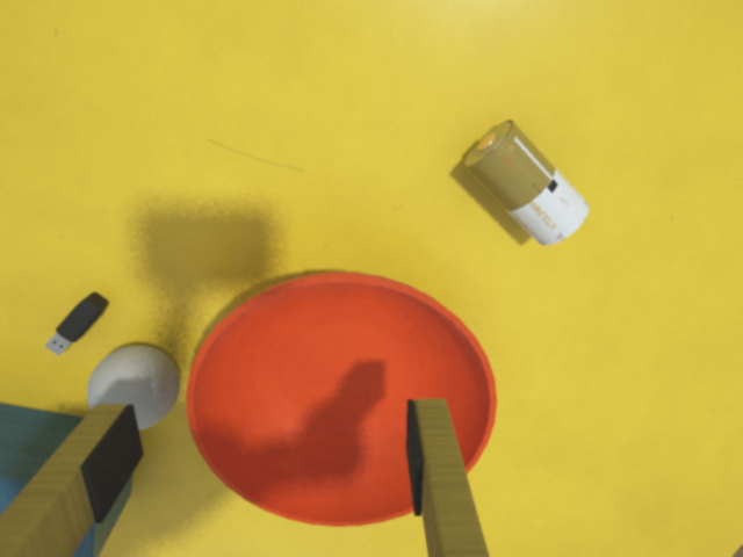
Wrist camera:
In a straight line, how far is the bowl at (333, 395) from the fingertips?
roughly 78 mm

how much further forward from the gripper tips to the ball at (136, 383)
roughly 37 mm

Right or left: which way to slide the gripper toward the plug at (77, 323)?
left

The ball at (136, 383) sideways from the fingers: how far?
67 mm to the left

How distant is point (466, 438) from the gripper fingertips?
roughly 103 mm

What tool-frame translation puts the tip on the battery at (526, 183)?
99 mm to the right / 82 mm up / 42 mm forward

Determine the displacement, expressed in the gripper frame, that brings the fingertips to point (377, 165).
41 mm to the right / 87 mm up / 67 mm forward

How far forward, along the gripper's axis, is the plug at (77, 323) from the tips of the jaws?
roughly 57 mm

